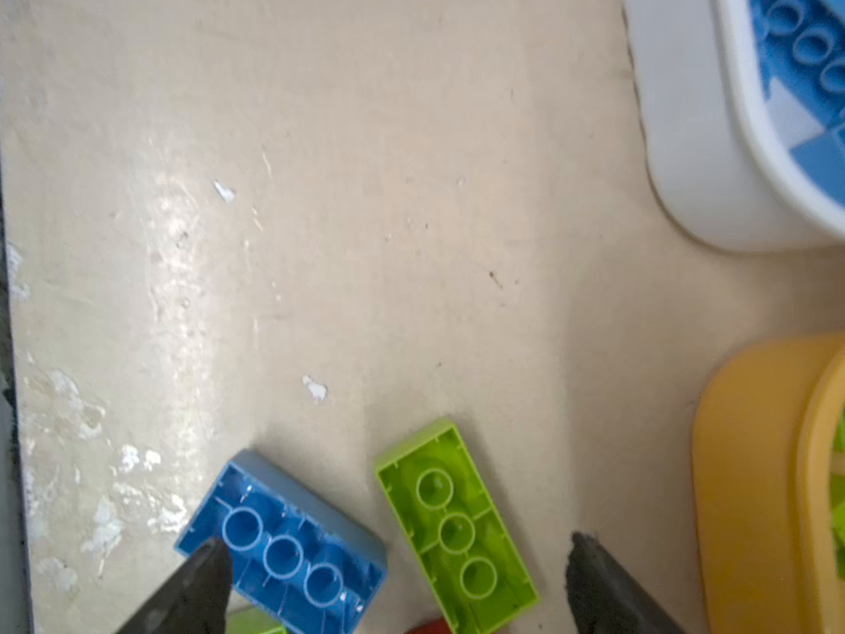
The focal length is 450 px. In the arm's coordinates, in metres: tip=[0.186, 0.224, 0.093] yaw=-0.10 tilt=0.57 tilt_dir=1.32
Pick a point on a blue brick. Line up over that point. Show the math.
Blue brick: pixel (282, 558)
Spot straight below the gripper: (377, 489)
Offset right in the image ≈ -0.031 m
Offset up in the image ≈ -0.021 m
Image right, in the arm's axes = (cos(yaw), sin(yaw)) = (cos(-0.10), sin(-0.10)) = (0.995, -0.100)
Image up, in the arm's axes = (-sin(yaw), cos(yaw)) = (0.100, 0.995)
Move = offset right × image right + offset up × image up = -0.031 × (0.995, -0.100) + (-0.021) × (0.100, 0.995) = (-0.033, -0.018) m
Target = tip + move = (0.186, 0.224) + (-0.033, -0.018) = (0.153, 0.206) m
Length of the move = √((-0.033)² + (-0.018)²) = 0.038 m
Lined up already (within 0.02 m)? 0.038 ≥ 0.02, so no
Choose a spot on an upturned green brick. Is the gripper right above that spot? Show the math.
Upturned green brick: pixel (455, 533)
Spot straight below the gripper: (377, 489)
Offset right in the image ≈ 0.028 m
Offset up in the image ≈ -0.015 m
Image right, in the arm's axes = (cos(yaw), sin(yaw)) = (cos(-0.10), sin(-0.10)) = (0.995, -0.100)
Image up, in the arm's axes = (-sin(yaw), cos(yaw)) = (0.100, 0.995)
Move = offset right × image right + offset up × image up = 0.028 × (0.995, -0.100) + (-0.015) × (0.100, 0.995) = (0.026, -0.018) m
Target = tip + move = (0.186, 0.224) + (0.026, -0.018) = (0.212, 0.206) m
Length of the move = √(0.026² + (-0.018)²) = 0.032 m
Lined up (within 0.02 m)? 0.032 ≥ 0.02, so no
